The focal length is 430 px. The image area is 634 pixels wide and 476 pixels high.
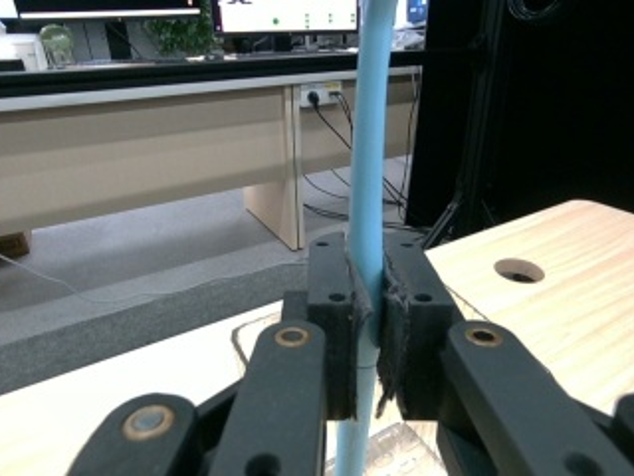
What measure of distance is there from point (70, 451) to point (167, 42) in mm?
3464

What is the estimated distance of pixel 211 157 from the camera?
150.1 centimetres

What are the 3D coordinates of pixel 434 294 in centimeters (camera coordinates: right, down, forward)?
(2.2, 1.1, 8.1)

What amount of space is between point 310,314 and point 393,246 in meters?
0.04

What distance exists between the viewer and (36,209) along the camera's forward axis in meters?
1.33

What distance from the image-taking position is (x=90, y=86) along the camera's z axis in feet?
2.71

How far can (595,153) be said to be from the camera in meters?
1.10

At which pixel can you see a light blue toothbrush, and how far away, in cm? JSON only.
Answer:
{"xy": [367, 189], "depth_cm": 9.0}

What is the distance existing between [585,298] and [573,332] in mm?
58

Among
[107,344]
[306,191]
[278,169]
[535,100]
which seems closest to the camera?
[535,100]

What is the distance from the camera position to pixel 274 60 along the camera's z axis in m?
1.01

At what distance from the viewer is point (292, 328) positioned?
74 millimetres

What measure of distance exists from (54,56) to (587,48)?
172.7 cm

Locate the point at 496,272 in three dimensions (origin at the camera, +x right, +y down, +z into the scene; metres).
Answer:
(0.187, 0.036, 0.444)

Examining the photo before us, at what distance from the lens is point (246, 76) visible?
0.99 metres

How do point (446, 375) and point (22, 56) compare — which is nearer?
point (446, 375)

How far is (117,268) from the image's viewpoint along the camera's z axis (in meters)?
1.79

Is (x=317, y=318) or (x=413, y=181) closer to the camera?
(x=317, y=318)
